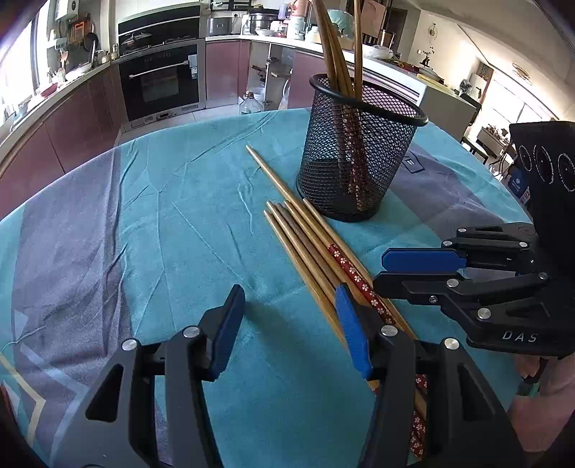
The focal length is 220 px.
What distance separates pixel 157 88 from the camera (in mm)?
1491

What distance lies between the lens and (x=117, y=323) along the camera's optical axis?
10.0 centimetres

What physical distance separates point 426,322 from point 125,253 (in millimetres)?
228

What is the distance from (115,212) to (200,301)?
0.391 feet

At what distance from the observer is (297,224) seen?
6.56 inches

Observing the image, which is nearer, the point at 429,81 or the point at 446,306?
the point at 446,306

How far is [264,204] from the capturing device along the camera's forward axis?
0.179m

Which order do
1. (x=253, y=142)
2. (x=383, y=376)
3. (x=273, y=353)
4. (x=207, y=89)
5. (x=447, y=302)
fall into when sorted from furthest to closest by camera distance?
(x=207, y=89), (x=253, y=142), (x=273, y=353), (x=447, y=302), (x=383, y=376)

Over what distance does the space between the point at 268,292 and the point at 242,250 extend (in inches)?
1.40

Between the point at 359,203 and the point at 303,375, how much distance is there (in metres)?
0.129

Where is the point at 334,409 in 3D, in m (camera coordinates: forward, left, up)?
(0.093, -0.025, -0.099)

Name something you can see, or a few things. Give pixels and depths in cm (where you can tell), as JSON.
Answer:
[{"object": "plastic bottle", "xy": [250, 103], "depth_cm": 147.2}, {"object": "black mesh holder", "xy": [377, 162]}, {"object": "oven", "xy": [160, 83], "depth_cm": 146.7}]

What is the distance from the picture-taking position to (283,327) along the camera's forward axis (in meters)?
0.121

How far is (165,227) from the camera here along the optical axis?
151mm

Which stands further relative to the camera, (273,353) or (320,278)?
(320,278)

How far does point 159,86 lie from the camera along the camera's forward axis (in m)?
1.489

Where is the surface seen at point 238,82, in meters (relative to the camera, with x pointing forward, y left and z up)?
(1.870, 0.537, 1.558)

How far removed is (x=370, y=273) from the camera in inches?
5.93
